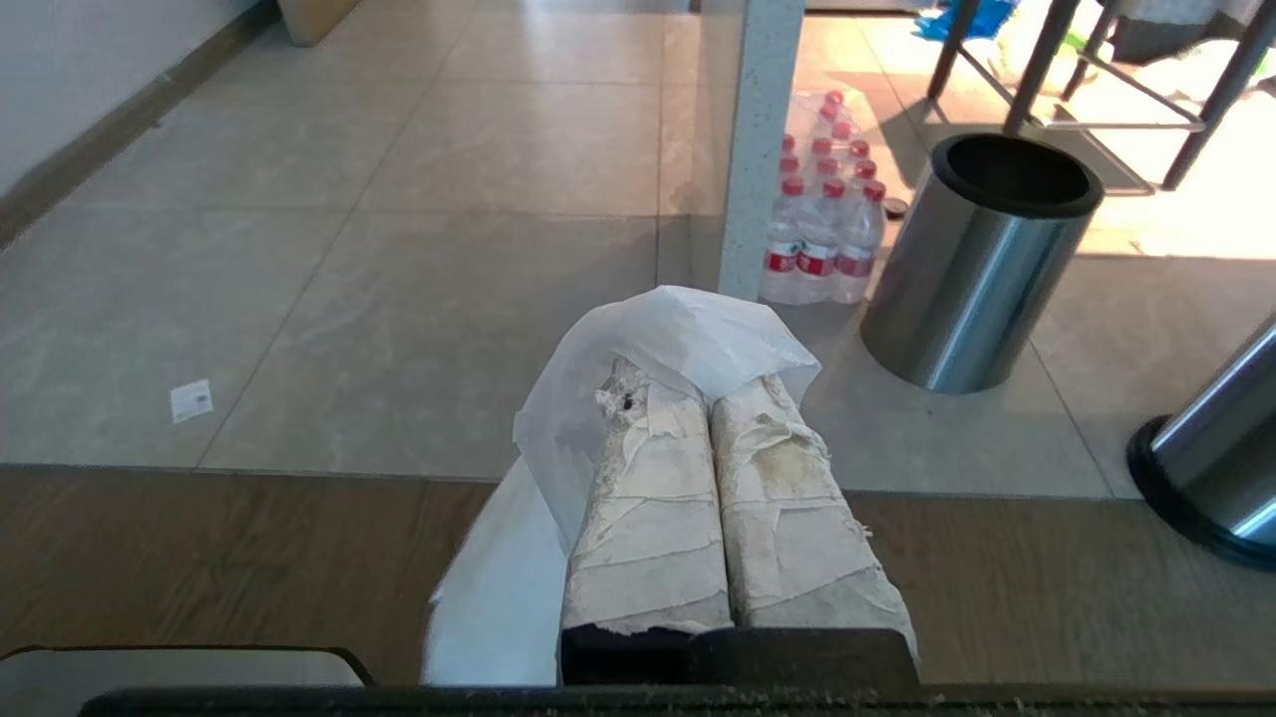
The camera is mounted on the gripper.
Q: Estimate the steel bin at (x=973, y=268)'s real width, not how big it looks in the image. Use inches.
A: 8.4 inches
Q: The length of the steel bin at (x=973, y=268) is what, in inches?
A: 14.9 inches
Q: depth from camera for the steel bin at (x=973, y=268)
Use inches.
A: 33.4 inches
